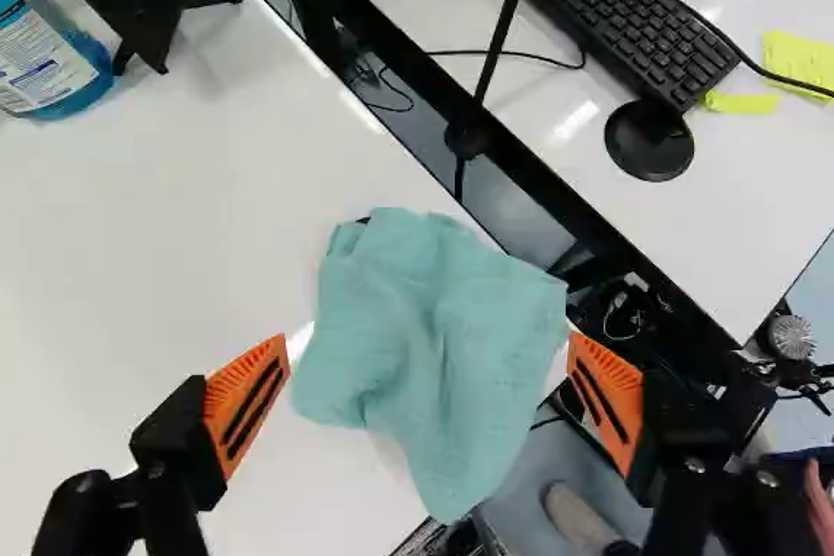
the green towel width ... 0.19 metres.
